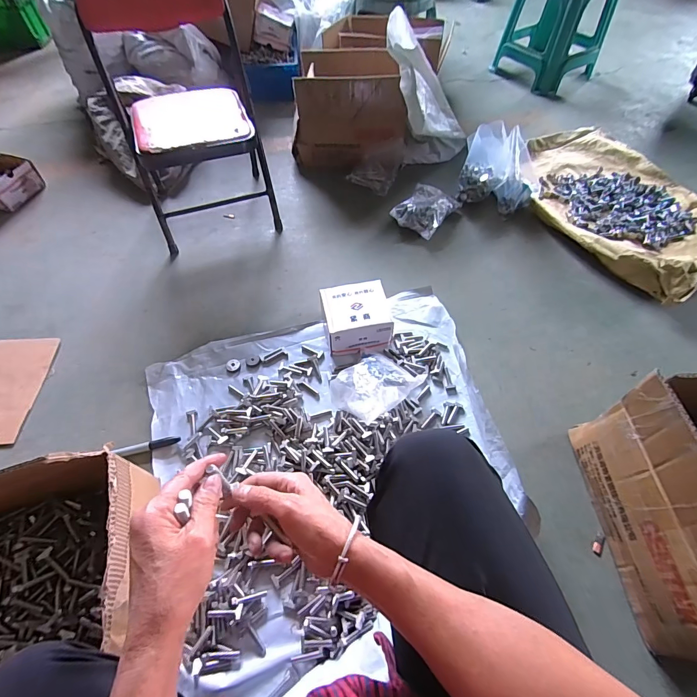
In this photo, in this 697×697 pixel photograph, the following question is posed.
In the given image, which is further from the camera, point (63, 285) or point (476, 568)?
point (63, 285)

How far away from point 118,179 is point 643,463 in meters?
1.628

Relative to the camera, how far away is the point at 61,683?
0.253m

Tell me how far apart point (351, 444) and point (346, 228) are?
0.685 m

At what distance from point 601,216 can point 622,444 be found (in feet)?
2.666

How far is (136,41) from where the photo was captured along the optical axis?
4.385 ft

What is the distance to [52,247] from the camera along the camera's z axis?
1075mm

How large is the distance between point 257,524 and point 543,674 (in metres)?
0.251

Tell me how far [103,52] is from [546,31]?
1.727 m

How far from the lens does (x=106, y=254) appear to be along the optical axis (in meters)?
1.048

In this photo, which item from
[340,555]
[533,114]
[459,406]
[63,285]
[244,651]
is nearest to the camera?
[340,555]

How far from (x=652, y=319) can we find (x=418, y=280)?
0.573 metres

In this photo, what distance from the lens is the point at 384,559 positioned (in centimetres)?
30.7

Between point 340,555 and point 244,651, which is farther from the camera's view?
point 244,651

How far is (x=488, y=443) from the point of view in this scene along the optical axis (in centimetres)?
68.4

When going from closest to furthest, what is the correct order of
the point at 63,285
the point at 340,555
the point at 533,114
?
1. the point at 340,555
2. the point at 63,285
3. the point at 533,114

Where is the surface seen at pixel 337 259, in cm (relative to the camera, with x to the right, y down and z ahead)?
(-3.0, -25.1, 104.6)

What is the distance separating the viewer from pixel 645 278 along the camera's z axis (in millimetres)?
934

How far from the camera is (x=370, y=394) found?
2.180ft

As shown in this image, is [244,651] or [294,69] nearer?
[244,651]

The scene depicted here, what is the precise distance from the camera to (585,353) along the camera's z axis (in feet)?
2.852

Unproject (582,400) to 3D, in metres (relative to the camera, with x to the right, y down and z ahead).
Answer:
(0.500, 0.112, 0.791)

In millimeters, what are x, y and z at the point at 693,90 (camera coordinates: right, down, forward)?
(1354, -1014, 1453)
